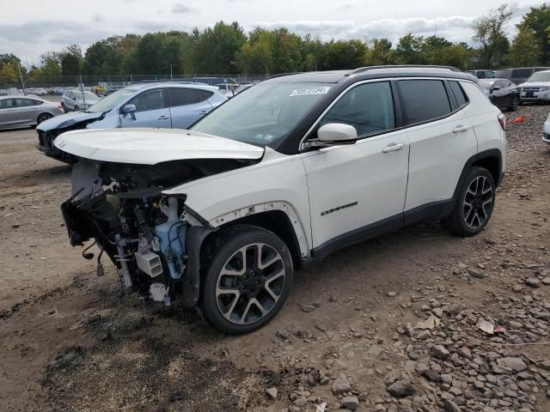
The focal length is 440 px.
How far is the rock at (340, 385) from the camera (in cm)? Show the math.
Edge pixels: (331, 386), (351, 386)
Actual size ~ 11.9 cm
Size in pixels = 351 - 331 = 20 px
Distance = focal length * actual size / size in pixels = 440 * 11.9 / 20 = 261.8 cm
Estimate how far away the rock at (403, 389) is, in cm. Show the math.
Edge pixels: (386, 391), (414, 386)
Actual size ~ 16.7 cm
Size in pixels = sqrt((414 - 386)**2 + (391 - 386)**2) = 28 px
Distance = focal length * actual size / size in pixels = 440 * 16.7 / 28 = 262.4 cm
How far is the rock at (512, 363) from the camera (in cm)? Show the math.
Edge pixels: (498, 362), (527, 365)
Actual size ~ 18.6 cm
Size in pixels = sqrt((527 - 498)**2 + (365 - 362)**2) = 29 px
Distance = focal length * actual size / size in pixels = 440 * 18.6 / 29 = 282.2 cm
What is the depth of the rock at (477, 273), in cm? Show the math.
Edge pixels: (466, 271), (485, 276)
Actual size ~ 18.1 cm
Size in pixels = sqrt((485 - 466)**2 + (276 - 271)**2) = 20 px
Distance = focal length * actual size / size in pixels = 440 * 18.1 / 20 = 398.2 cm
